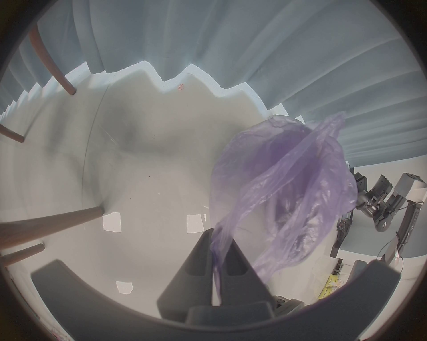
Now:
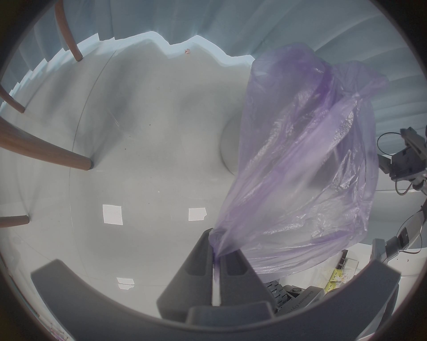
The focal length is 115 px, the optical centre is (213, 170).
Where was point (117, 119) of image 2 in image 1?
[119, 170]
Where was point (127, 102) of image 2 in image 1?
[127, 152]
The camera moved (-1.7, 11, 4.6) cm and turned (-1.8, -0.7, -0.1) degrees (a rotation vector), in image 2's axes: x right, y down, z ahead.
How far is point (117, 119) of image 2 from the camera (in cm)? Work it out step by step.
Match in image 1: (119, 170)
Lens distortion: too large to triangulate
Depth by eye: about 20.4 cm
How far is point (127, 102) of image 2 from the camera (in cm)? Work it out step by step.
Match in image 1: (127, 152)
Lens distortion: too large to triangulate
Depth by eye: about 21.3 cm
